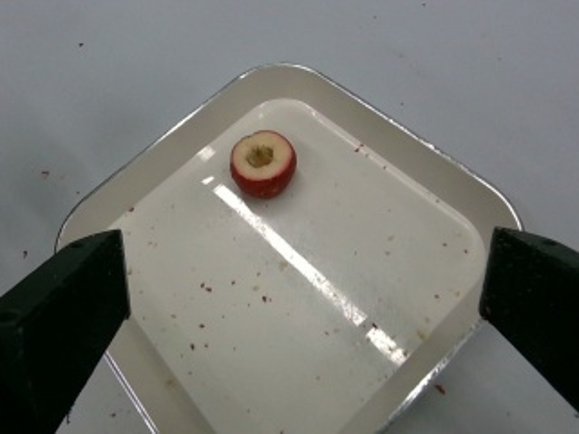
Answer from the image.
nearer the camera, the surface at [183, 71] or the surface at [330, 160] - The surface at [330, 160]
the surface at [297, 20] depth (from camera) - 23.6 centimeters
deeper object, the surface at [308, 145] vs the surface at [93, 22] - The surface at [93, 22]
sensor-to-surface at [134, 37] distance - 25.0 centimeters
depth reading for the surface at [411, 33] - 22.0 centimeters
